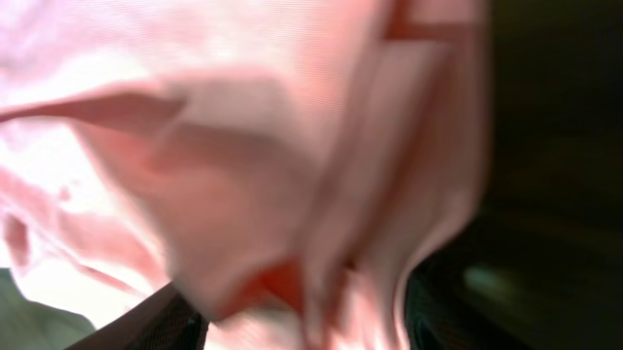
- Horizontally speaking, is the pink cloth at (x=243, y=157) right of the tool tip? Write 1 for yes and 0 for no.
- 0
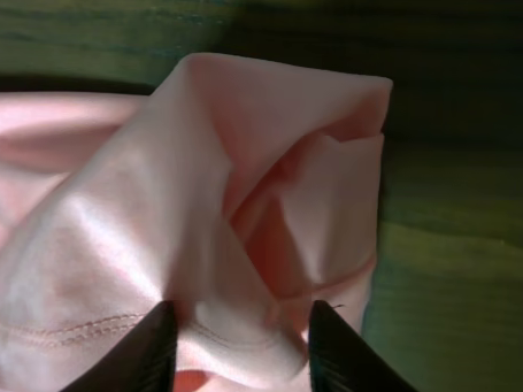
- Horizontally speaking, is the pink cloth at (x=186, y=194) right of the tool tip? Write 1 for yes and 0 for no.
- 0
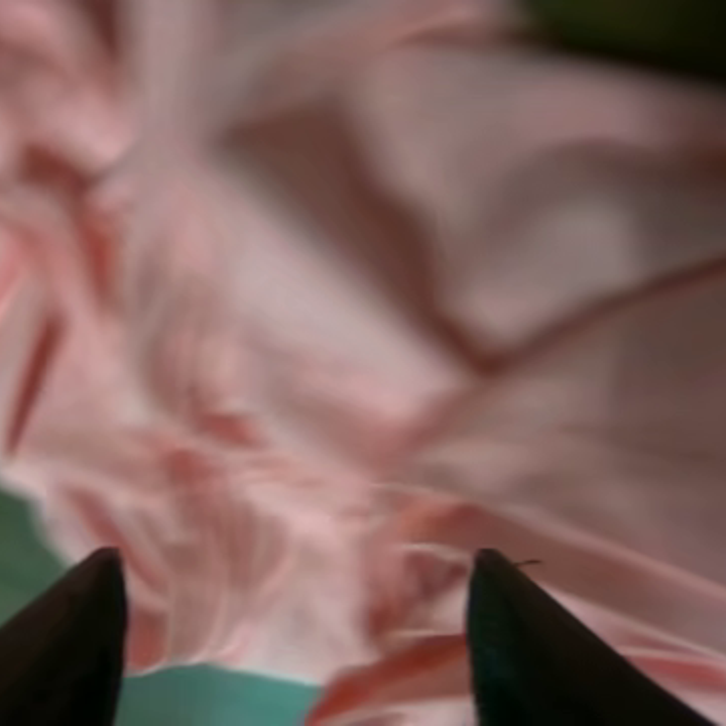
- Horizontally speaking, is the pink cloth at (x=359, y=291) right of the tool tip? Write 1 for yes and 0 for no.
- 1
